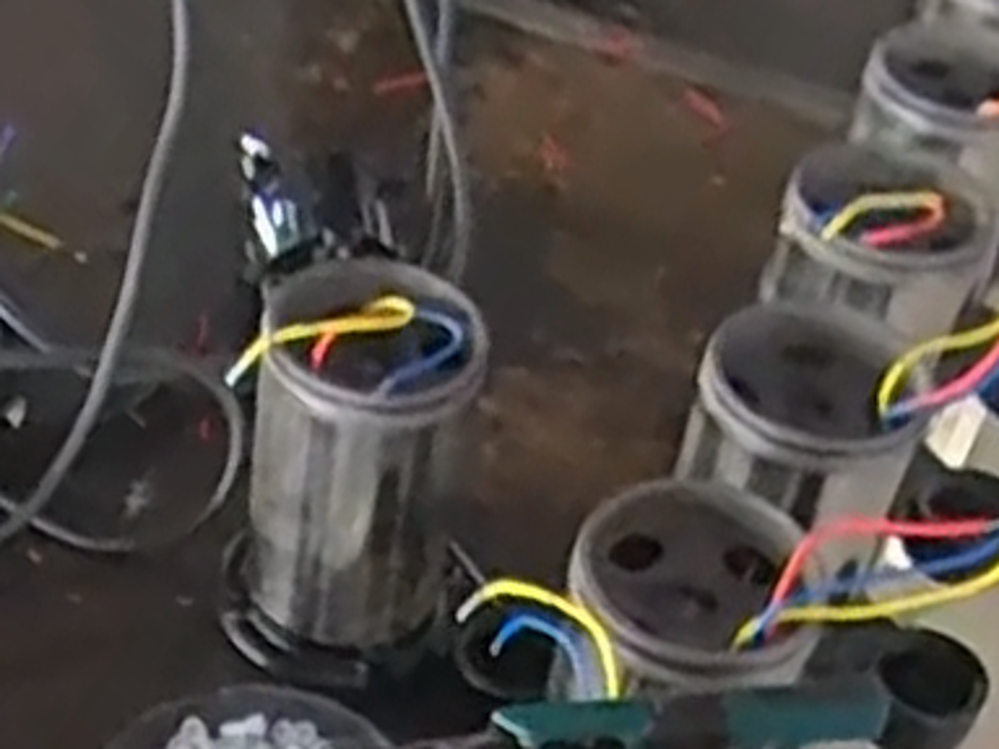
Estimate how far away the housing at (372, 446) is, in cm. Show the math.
Endpoints: (389, 257), (305, 682)
Real span ≈ 19.0 cm
Apparent span = √((389 − 305)² + (682 − 257)²) = 433 px
Focal length ≈ 1710 px
Depth = focal length × real span / apparent span = 1710 × 19.0 / 433 = 75.0 cm
